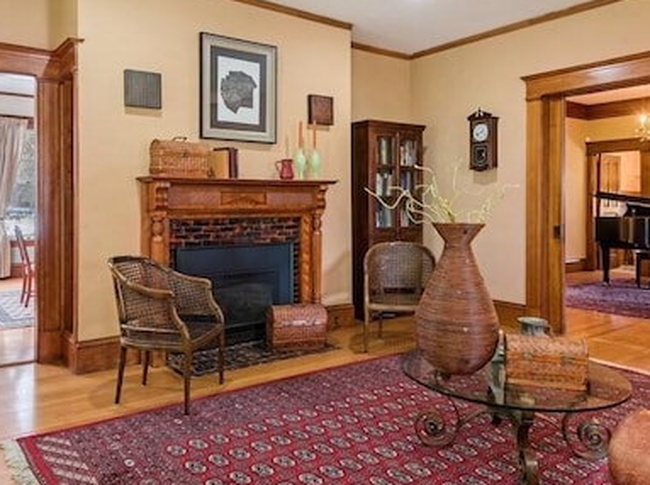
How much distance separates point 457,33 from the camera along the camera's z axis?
560cm

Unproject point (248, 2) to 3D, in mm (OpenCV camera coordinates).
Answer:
(-628, -1960, 4616)

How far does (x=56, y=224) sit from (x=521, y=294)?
13.4 ft

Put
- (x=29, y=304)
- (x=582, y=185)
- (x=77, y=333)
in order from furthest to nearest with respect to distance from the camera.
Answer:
1. (x=582, y=185)
2. (x=29, y=304)
3. (x=77, y=333)

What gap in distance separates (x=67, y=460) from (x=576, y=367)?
231cm

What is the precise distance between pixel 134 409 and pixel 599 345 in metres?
3.78

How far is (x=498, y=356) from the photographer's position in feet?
8.88

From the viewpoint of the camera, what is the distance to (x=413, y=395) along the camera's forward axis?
3415 millimetres

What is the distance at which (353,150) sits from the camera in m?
5.81

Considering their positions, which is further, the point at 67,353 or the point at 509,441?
the point at 67,353

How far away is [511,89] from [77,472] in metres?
4.81

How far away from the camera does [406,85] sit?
20.8 feet

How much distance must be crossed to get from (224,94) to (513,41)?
9.23 ft

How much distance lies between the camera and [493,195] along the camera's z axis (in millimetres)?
5564

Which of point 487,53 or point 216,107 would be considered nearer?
point 216,107

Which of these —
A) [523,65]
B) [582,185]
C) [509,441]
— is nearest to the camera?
[509,441]

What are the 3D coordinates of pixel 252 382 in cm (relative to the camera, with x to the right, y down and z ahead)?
(-48, 93, 369)

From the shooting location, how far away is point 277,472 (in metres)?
2.43

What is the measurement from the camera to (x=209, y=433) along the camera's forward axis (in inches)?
112

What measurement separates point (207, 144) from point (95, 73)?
0.91 metres

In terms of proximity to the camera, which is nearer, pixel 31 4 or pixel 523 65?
pixel 31 4

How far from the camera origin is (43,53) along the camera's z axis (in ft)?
13.6

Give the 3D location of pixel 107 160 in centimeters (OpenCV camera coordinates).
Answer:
(-154, -58, 397)
